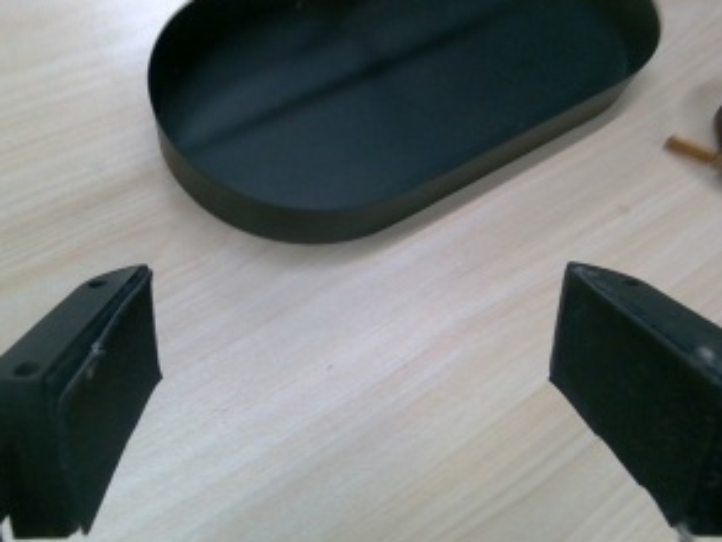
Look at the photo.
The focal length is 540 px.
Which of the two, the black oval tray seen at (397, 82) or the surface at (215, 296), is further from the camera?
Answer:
The black oval tray seen at (397, 82)
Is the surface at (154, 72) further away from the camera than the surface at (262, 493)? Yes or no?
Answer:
Yes
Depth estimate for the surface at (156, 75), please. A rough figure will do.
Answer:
10 in
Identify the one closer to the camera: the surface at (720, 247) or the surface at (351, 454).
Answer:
The surface at (351, 454)
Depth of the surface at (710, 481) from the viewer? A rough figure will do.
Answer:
3 in
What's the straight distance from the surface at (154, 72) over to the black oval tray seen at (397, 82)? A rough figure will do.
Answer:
5 in
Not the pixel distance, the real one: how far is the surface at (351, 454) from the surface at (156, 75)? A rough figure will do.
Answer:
8 in
